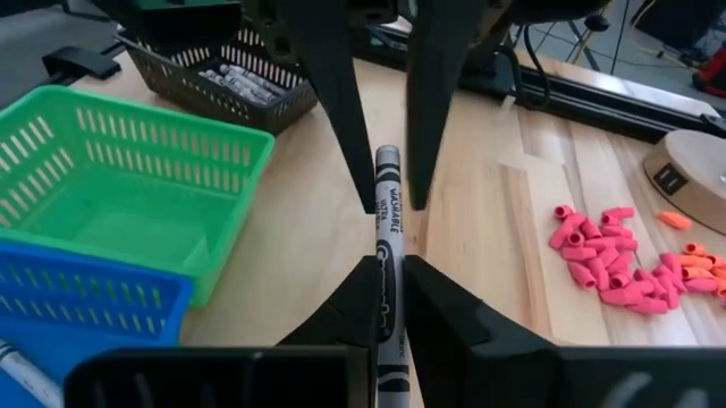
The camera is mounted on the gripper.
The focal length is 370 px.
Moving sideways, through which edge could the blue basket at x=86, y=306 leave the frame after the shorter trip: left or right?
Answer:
left
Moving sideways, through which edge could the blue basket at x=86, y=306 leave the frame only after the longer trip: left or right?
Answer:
right
